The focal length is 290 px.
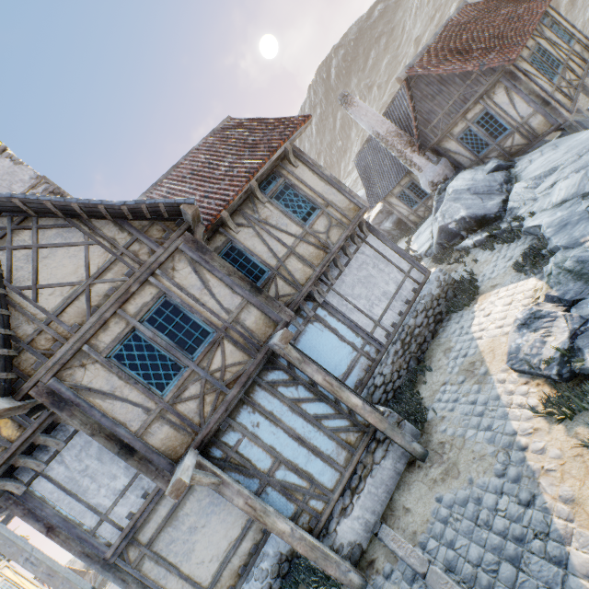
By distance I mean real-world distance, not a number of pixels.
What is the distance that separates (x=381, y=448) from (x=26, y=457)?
7827 mm

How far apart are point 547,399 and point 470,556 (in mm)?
2607

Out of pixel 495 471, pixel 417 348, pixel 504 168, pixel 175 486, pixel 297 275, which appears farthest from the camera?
pixel 504 168

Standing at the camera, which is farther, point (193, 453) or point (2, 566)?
point (2, 566)

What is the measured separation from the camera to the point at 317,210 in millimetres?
8617

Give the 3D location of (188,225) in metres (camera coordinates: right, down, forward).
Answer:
(-2.33, -1.53, 6.47)

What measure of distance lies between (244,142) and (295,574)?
38.6ft

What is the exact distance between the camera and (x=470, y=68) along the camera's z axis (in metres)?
10.9

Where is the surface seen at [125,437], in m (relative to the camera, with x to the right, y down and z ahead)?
(-3.07, 2.60, 5.35)

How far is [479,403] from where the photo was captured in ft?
19.5

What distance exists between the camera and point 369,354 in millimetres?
8625

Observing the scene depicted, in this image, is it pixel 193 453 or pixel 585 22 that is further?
pixel 585 22

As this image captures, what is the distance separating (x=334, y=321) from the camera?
8.61 m

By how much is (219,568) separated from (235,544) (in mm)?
569

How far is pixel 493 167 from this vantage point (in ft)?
38.6

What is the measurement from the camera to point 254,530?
7500 millimetres

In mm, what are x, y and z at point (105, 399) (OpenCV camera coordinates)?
(-3497, 1948, 5445)

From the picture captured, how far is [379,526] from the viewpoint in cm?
598

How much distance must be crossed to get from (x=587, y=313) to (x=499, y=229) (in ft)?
18.1

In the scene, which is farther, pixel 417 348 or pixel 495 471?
pixel 417 348

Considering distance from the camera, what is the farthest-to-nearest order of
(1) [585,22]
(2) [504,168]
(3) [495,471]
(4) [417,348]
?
(1) [585,22], (2) [504,168], (4) [417,348], (3) [495,471]

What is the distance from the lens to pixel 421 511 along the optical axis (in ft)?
17.9

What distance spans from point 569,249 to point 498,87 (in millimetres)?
8712
